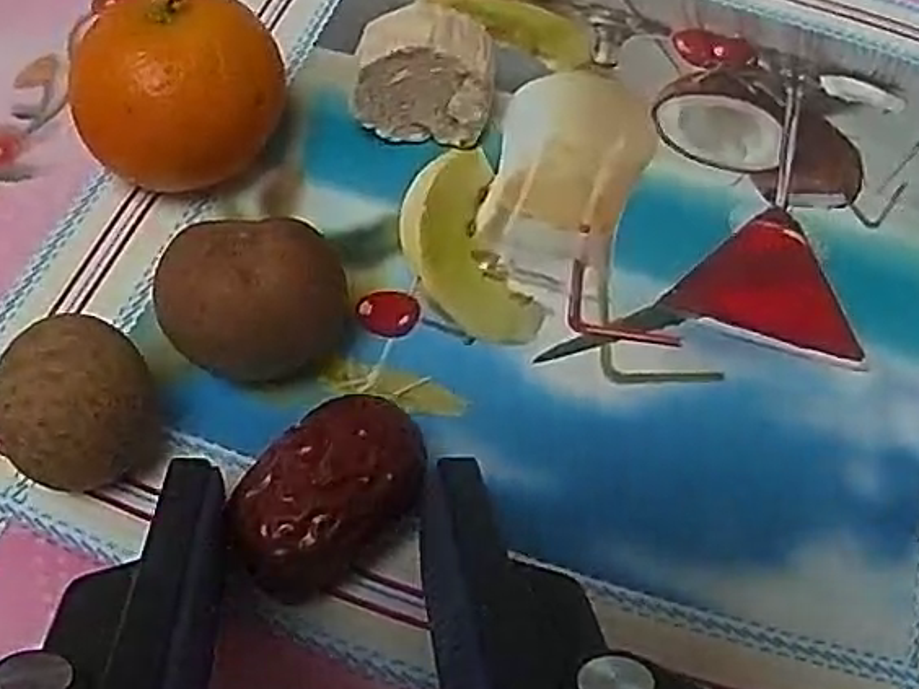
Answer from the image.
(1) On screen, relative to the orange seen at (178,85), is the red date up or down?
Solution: Down
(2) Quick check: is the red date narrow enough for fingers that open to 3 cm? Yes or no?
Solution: Yes
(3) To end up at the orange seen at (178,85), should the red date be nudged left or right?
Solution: Left
